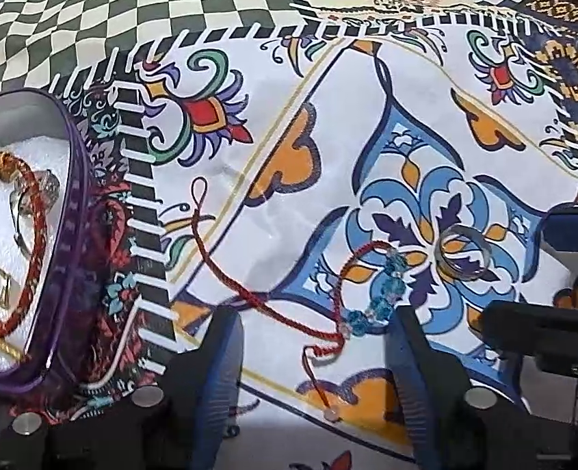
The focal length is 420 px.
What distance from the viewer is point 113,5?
0.165m

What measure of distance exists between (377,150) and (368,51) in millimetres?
45

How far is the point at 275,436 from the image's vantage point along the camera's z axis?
10.7cm

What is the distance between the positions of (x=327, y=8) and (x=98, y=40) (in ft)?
0.345

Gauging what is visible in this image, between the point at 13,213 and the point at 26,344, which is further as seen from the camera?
the point at 13,213

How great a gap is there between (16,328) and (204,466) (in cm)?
5.5

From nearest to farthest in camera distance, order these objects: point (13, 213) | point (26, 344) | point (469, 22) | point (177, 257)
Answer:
1. point (26, 344)
2. point (13, 213)
3. point (177, 257)
4. point (469, 22)

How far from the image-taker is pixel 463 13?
0.592ft

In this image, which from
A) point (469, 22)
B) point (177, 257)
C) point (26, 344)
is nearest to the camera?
point (26, 344)

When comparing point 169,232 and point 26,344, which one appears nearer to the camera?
point 26,344

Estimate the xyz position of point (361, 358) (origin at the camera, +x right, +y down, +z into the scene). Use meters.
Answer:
(0.021, 0.037, 0.122)

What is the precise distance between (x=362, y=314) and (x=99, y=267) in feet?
0.276

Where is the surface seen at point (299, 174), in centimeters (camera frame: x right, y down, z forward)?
(0.4, -2.1, 14.6)

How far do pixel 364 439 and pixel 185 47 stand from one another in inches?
5.92

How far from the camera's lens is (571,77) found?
184mm

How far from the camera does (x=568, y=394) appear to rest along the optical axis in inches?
4.64

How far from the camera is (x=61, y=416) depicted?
0.339ft

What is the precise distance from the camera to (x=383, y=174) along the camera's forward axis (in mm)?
150

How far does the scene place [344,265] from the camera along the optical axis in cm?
13.8

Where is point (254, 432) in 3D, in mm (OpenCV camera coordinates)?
(-10, 54, 107)

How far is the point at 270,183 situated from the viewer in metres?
0.145

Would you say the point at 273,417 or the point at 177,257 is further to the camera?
the point at 177,257

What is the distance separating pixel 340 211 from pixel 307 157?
0.88 inches
